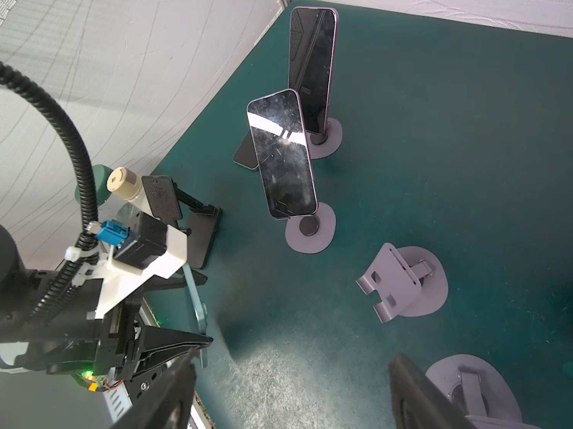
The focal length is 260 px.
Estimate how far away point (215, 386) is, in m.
0.377
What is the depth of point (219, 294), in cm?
43.2
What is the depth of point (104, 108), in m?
0.540
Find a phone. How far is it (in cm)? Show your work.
Location: (274, 112)
Edges: (257, 160), (308, 150)
Apparent size = √((308 − 257)² + (160 − 150)²) = 52 px
Real size ≈ 6.9 cm
Distance = focal length × real size ÷ apparent size = 260 × 6.9 ÷ 52 = 34.5 cm
